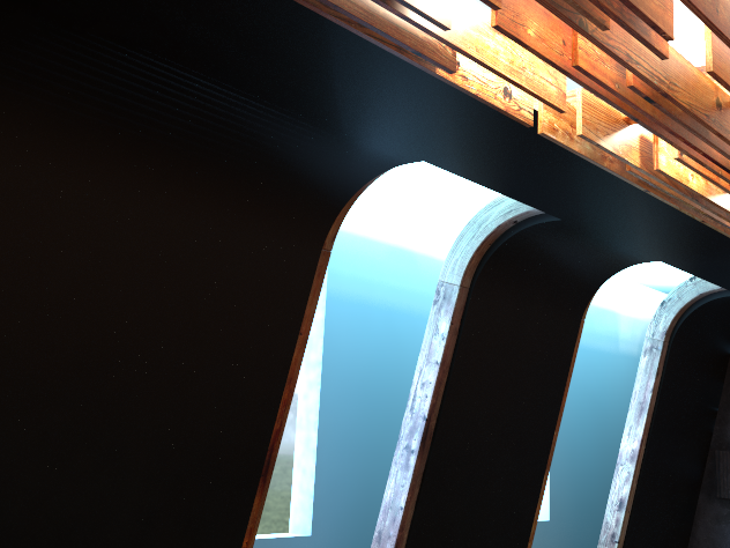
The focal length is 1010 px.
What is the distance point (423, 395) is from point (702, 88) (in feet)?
10.4

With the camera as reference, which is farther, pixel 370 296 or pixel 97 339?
pixel 370 296

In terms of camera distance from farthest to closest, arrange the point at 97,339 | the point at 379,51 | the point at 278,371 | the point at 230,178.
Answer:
the point at 278,371, the point at 230,178, the point at 97,339, the point at 379,51

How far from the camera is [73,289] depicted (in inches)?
170

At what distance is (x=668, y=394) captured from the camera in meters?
9.23

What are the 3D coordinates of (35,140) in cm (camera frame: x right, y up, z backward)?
(-130, 53, -401)

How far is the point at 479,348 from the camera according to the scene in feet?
22.1

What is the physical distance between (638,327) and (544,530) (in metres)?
3.01

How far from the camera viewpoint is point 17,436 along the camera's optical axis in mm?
4275

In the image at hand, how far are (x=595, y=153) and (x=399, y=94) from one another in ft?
3.28

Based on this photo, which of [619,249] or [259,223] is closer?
[259,223]

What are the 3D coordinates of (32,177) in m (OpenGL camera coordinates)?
(-1.32, 0.39, -4.06)

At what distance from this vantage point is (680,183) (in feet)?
15.6

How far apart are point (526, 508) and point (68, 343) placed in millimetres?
4292

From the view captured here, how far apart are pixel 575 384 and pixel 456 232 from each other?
2.47 meters

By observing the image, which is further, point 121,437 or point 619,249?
point 619,249

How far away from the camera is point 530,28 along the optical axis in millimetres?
3218

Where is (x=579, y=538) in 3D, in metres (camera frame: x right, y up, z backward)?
(2.06, -2.52, -9.98)

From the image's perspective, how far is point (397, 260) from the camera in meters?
7.96

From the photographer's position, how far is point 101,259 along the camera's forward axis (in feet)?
14.4

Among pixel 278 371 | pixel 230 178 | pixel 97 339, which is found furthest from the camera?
pixel 278 371

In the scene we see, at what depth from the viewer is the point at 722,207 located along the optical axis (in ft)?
17.0

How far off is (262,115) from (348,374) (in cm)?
330
